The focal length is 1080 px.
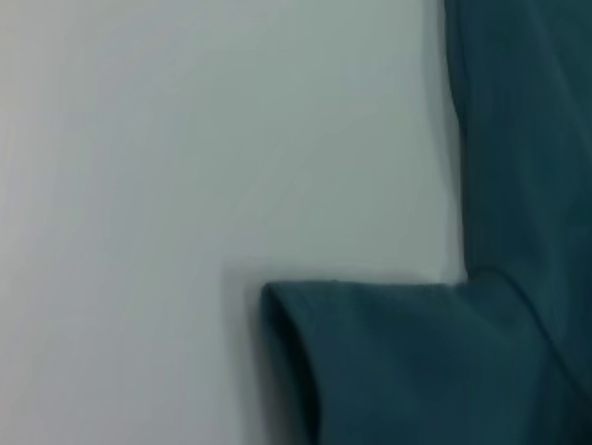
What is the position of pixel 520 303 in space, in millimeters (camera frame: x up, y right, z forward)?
(-20, 55, 268)

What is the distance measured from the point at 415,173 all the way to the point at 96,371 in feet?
0.38

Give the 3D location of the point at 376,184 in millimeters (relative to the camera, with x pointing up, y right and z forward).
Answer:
(9, 19, 262)

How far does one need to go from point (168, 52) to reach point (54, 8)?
0.089 ft

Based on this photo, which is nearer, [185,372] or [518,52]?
[185,372]

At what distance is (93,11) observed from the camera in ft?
0.73

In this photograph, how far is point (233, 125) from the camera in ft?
0.78

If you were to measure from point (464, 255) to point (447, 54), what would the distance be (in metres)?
0.07

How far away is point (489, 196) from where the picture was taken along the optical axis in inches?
11.16

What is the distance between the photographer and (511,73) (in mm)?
316

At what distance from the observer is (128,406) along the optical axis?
188 mm

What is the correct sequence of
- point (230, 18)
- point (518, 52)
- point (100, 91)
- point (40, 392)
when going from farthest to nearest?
point (518, 52) → point (230, 18) → point (100, 91) → point (40, 392)

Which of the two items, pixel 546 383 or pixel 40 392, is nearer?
pixel 40 392

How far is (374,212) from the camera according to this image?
0.26 metres

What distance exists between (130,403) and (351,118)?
10.6 centimetres

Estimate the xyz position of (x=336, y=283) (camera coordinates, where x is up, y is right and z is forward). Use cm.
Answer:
(-1.3, 0.9, 23.5)

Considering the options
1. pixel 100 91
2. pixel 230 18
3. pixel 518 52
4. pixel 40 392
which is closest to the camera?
pixel 40 392

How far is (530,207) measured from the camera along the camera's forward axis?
0.935ft

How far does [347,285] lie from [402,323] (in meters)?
0.02

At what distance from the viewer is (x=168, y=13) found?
0.24 m

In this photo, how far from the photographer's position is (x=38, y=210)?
19.2cm

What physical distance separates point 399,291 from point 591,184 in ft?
0.30
